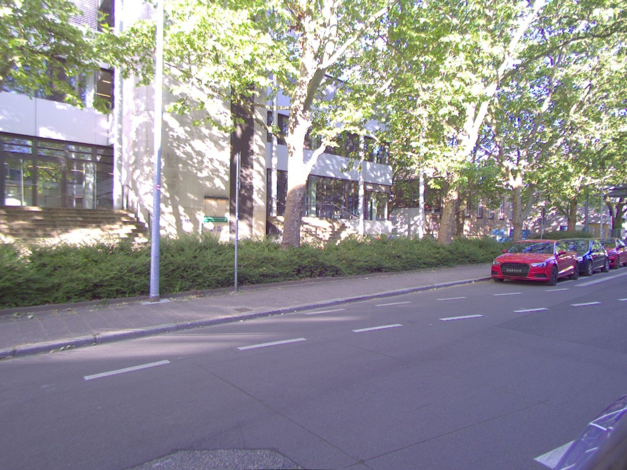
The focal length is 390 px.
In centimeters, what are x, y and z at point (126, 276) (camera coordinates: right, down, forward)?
(-385, 83, 778)

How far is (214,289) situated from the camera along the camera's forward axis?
8.95 m

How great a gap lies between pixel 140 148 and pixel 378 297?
12035 mm

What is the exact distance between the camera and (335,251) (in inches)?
526

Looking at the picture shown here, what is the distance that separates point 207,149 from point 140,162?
2.98 meters

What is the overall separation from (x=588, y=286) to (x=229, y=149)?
14623 mm

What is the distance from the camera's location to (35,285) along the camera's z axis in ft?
21.9

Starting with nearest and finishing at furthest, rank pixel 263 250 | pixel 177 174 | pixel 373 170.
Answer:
1. pixel 263 250
2. pixel 177 174
3. pixel 373 170

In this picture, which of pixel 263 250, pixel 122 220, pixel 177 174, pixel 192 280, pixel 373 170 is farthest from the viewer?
pixel 373 170

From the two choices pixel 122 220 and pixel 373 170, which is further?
pixel 373 170

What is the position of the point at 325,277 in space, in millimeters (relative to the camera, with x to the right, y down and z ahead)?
(322, 1181, 11429)

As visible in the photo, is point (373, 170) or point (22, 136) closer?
point (22, 136)

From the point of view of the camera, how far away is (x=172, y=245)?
9.83 metres

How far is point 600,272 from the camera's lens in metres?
16.7

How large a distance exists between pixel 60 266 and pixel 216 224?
1027cm

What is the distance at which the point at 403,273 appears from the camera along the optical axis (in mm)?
13900

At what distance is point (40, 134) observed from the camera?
1694 cm

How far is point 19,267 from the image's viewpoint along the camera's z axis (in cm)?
679

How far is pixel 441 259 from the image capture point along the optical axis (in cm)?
1611

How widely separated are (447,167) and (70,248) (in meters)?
13.2

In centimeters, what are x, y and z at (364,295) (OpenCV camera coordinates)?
(122, 141, 952)

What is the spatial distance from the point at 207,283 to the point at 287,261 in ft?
8.40

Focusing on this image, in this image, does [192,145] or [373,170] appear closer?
[192,145]
